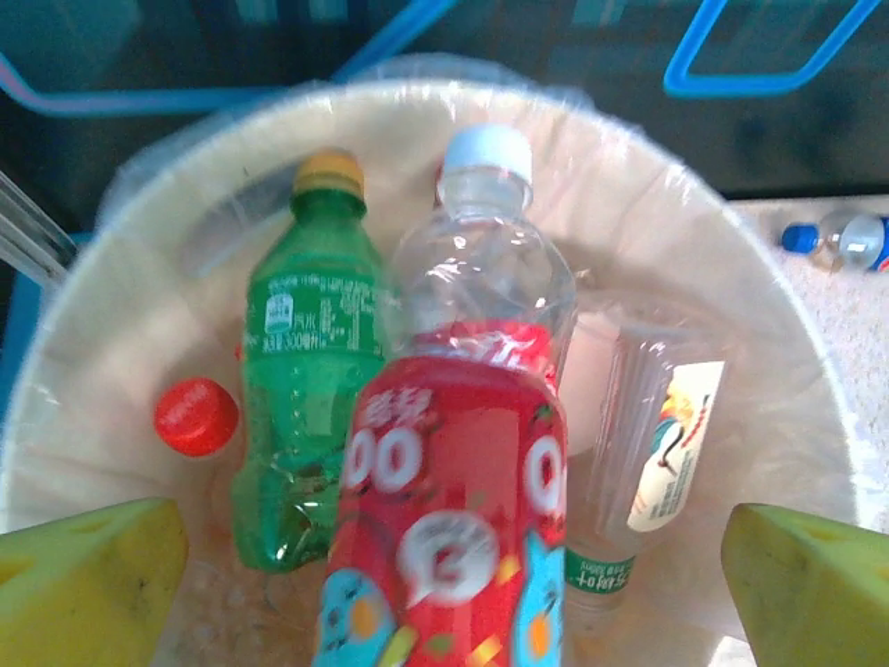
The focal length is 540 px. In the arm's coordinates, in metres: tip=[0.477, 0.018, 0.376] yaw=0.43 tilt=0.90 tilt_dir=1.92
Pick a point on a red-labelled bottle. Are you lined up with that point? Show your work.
Red-labelled bottle: at (446, 562)
Going straight down, the gripper lands at: (448, 534)
Offset right in the picture ≈ 0.000 m
Offset up in the picture ≈ -0.004 m
Picture right, in the arm's axes = (cos(yaw), sin(yaw)) = (cos(0.43), sin(0.43)) = (0.909, 0.417)
Picture up, in the arm's axes = (-sin(yaw), cos(yaw)) = (-0.417, 0.909)
Move = offset right × picture right + offset up × picture up = 0.000 × (0.909, 0.417) + (-0.004) × (-0.417, 0.909) = (0.002, -0.004) m
Target = tip + move = (0.477, 0.018) + (0.002, -0.004) = (0.479, 0.014) m
Distance to move = √(0.002² + (-0.004)²) = 0.004 m
Lined up (within 0.02 m)? 0.004 < 0.02, so yes
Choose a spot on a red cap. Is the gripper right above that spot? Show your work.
Red cap: at (196, 416)
Going straight down, the gripper lands at: (448, 534)
Offset right in the picture ≈ -0.090 m
Offset up in the picture ≈ 0.050 m
Picture right, in the arm's axes = (cos(yaw), sin(yaw)) = (cos(0.43), sin(0.43)) = (0.909, 0.417)
Picture up, in the arm's axes = (-sin(yaw), cos(yaw)) = (-0.417, 0.909)
Move = offset right × picture right + offset up × picture up = -0.090 × (0.909, 0.417) + 0.050 × (-0.417, 0.909) = (-0.103, 0.008) m
Target = tip + move = (0.477, 0.018) + (-0.103, 0.008) = (0.374, 0.026) m
Distance to move = √((-0.103)² + 0.008²) = 0.103 m
Lined up (within 0.02 m)? 0.103 ≥ 0.02, so no
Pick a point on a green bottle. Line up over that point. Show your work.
Green bottle: at (313, 350)
Going straight down, the gripper lands at: (448, 534)
Offset right in the picture ≈ -0.038 m
Offset up in the picture ≈ 0.058 m
Picture right, in the arm's axes = (cos(yaw), sin(yaw)) = (cos(0.43), sin(0.43)) = (0.909, 0.417)
Picture up, in the arm's axes = (-sin(yaw), cos(yaw)) = (-0.417, 0.909)
Move = offset right × picture right + offset up × picture up = -0.038 × (0.909, 0.417) + 0.058 × (-0.417, 0.909) = (-0.059, 0.037) m
Target = tip + move = (0.477, 0.018) + (-0.059, 0.037) = (0.418, 0.055) m
Distance to move = √((-0.059)² + 0.037²) = 0.070 m
Lined up already (within 0.02 m)? 0.070 ≥ 0.02, so no
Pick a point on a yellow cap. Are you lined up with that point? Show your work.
Yellow cap: at (331, 167)
Going straight down, the gripper lands at: (448, 534)
Offset right in the picture ≈ -0.041 m
Offset up in the picture ≈ 0.141 m
Picture right, in the arm's axes = (cos(yaw), sin(yaw)) = (cos(0.43), sin(0.43)) = (0.909, 0.417)
Picture up, in the arm's axes = (-sin(yaw), cos(yaw)) = (-0.417, 0.909)
Move = offset right × picture right + offset up × picture up = -0.041 × (0.909, 0.417) + 0.141 × (-0.417, 0.909) = (-0.096, 0.111) m
Target = tip + move = (0.477, 0.018) + (-0.096, 0.111) = (0.381, 0.129) m
Distance to move = √((-0.096)² + 0.111²) = 0.147 m
Lined up (within 0.02 m)? 0.147 ≥ 0.02, so no
